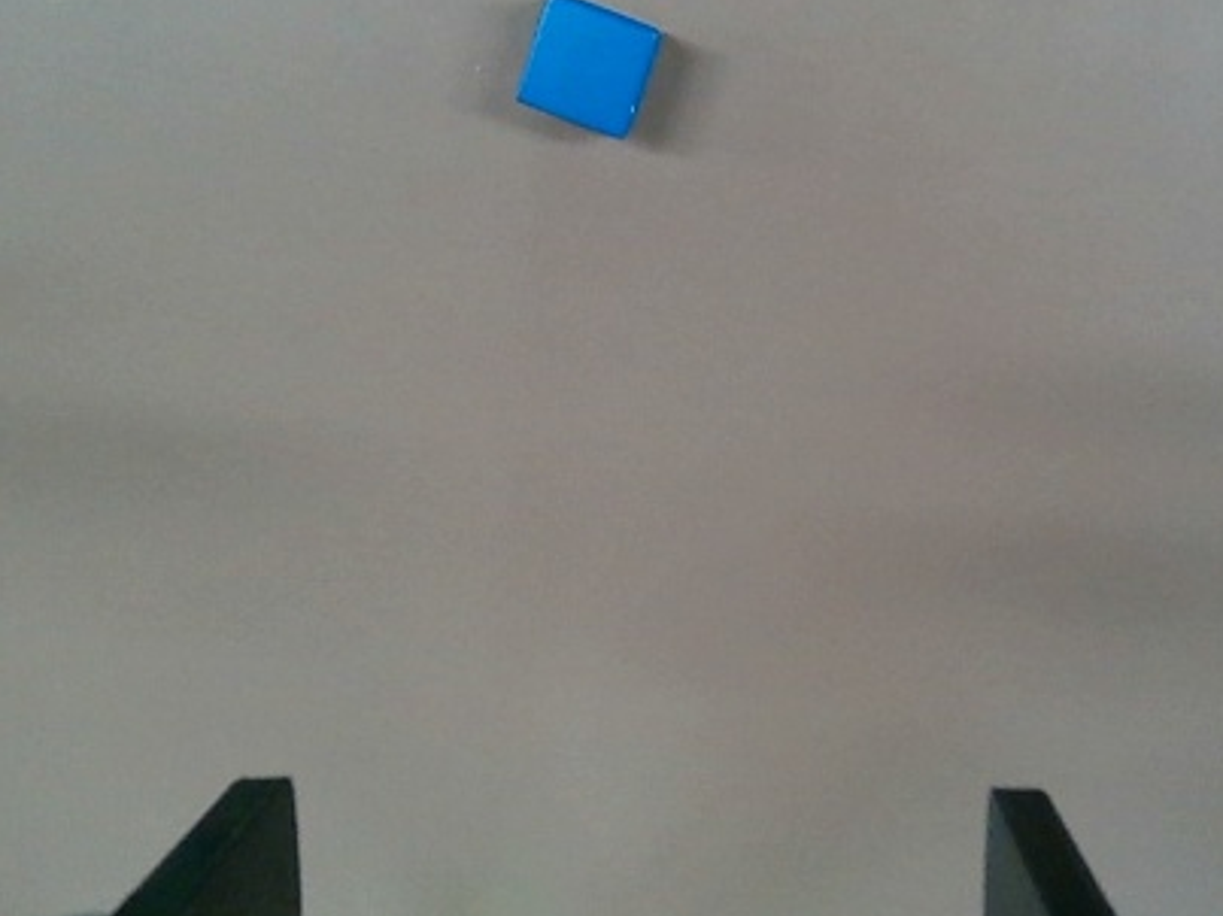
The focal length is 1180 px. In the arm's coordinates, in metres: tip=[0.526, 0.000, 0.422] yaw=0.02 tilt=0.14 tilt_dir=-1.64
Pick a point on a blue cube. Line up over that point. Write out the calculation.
Blue cube: pixel (593, 56)
Spot straight below the gripper: (712, 290)
Gap right in the picture ~ -0.049 m
Gap up in the picture ~ 0.111 m
Picture right, in the arm's axes = (cos(yaw), sin(yaw)) = (cos(0.02), sin(0.02)) = (1.000, 0.020)
Picture up, in the arm's axes = (-sin(yaw), cos(yaw)) = (-0.020, 1.000)
Move = gap right * picture right + gap up * picture up = -0.049 * (1.000, 0.020) + 0.111 * (-0.020, 1.000) = (-0.051, 0.110) m
Goal = tip + move = (0.526, 0.000) + (-0.051, 0.110) = (0.475, 0.110) m
Length of the move = sqrt((-0.051)**2 + 0.110**2) = 0.121 m
Lined up before moving (within 0.02 m)? 0.121 >= 0.02, so no
